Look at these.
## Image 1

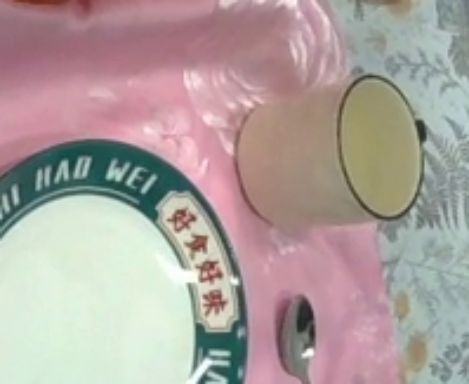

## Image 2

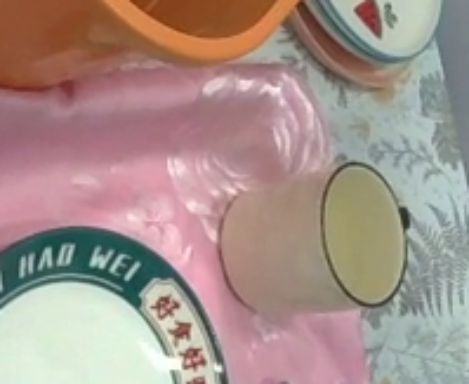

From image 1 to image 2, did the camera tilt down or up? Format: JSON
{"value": "up"}

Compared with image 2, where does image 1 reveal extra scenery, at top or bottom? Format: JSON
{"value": "bottom"}

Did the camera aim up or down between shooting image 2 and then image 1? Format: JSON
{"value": "down"}

